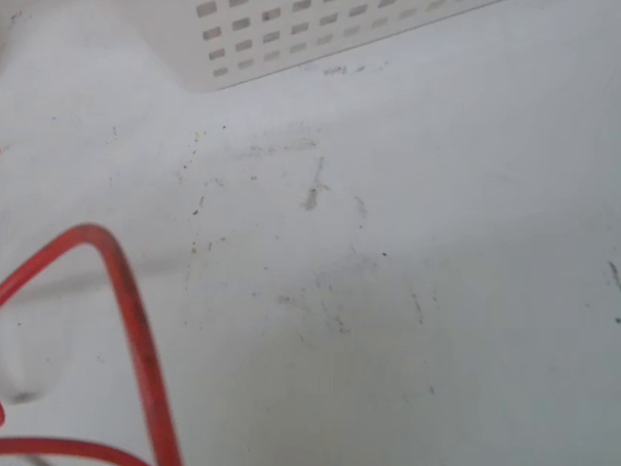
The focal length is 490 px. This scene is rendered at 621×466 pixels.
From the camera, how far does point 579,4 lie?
0.766 feet

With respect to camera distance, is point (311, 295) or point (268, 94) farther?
point (268, 94)

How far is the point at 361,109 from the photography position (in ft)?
0.710

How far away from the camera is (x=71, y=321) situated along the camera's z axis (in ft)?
0.588

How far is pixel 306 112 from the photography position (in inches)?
8.50

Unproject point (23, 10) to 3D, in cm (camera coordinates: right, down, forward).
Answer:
(-15.6, -11.6, 24.2)

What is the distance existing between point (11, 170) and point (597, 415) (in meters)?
0.235

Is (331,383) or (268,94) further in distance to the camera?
(268,94)

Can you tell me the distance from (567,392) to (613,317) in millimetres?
28

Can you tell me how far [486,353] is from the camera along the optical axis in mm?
181

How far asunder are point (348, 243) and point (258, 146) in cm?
5.4

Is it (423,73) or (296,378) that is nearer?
(296,378)

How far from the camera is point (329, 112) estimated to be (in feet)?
0.708

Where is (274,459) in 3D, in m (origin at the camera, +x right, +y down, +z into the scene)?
(-0.013, 0.070, 0.165)

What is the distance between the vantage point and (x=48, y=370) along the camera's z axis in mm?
172

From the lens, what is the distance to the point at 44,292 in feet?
0.601

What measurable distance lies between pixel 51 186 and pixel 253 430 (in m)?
0.131
